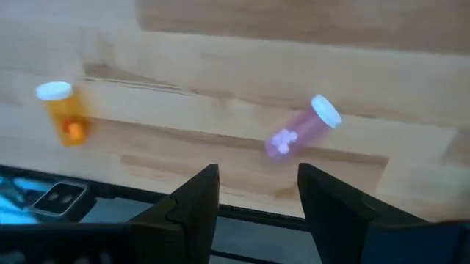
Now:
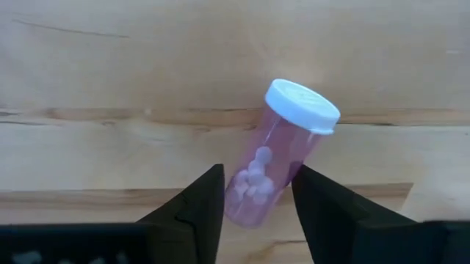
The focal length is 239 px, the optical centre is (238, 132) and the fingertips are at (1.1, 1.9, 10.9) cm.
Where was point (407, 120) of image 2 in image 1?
[383, 116]
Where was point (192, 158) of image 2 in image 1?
[258, 122]
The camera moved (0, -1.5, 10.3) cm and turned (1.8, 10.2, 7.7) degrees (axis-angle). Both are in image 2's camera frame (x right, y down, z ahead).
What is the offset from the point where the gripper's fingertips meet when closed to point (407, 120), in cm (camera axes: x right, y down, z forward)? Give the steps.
In image 1: (383, 116)
Lens distortion: small
With the camera's turn undone = (383, 116) rotated by (-1.8, -10.2, -7.7) degrees = (327, 110)
Shift in x = 327 − 407 = -80 px
Pixels from centre = 327 − 238 = 89 px
Depth = (focal length × move right − pixels from centre × move ahead) ÷ shift = (239 × 0 − 89 × 10.3) ÷ (-80) = (0 − 916.7) ÷ (-80) = -916.7 ÷ (-80) = 11.5 cm
Right of the camera ≈ 8.3 cm
Down from the camera ≈ -0.6 cm
Offset = (right, down, depth) − fingertips = (8.3, -0.6, 11.5) − (1.1, 1.9, 10.9) = (7.2, -2.5, 0.6) cm
If I closed now, would that point be between the fingertips? no
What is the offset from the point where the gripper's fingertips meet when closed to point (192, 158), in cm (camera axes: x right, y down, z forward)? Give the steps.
In image 1: (258, 122)
Lens distortion: small
With the camera's turn undone = (258, 122) rotated by (-1.8, -10.2, -7.7) degrees = (214, 130)
Shift in y = 130 − 158 = -28 px
Pixels from centre = 130 − 132 = -2 px
Depth = (focal length × move down − pixels from centre × move ahead) ÷ shift = (239 × (-1.5) − (-2) × 10.3) ÷ (-28) = (-358.5 − (-20.6)) ÷ (-28) = -337.9 ÷ (-28) = 12.1 cm
Right of the camera = (x − centre x) × depth ÷ focal length = (192 − 238) × 12.1 ÷ 239 = -2.3 cm
Down from the camera = (y − centre y) × depth ÷ focal length = (158 − 132) × 12.1 ÷ 239 = 1.3 cm
Offset = (right, down, depth) − fingertips = (-2.3, 1.3, 12.1) − (1.1, 1.9, 10.9) = (-3.4, -0.6, 1.2) cm
If I closed now, would that point be between the fingertips? maybe
